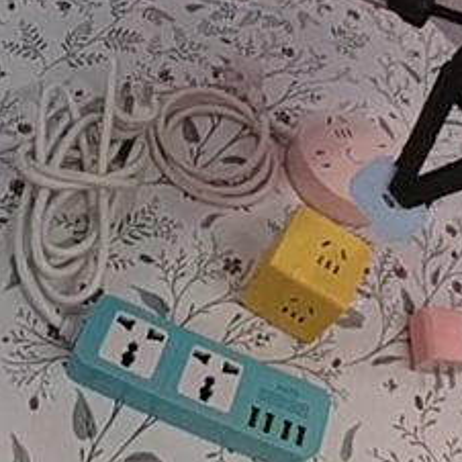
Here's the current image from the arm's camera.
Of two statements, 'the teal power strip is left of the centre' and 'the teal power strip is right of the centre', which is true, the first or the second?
The first

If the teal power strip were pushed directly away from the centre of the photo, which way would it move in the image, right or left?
Left

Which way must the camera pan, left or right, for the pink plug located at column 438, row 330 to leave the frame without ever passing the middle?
Left

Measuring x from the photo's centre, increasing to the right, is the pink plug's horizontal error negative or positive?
Positive

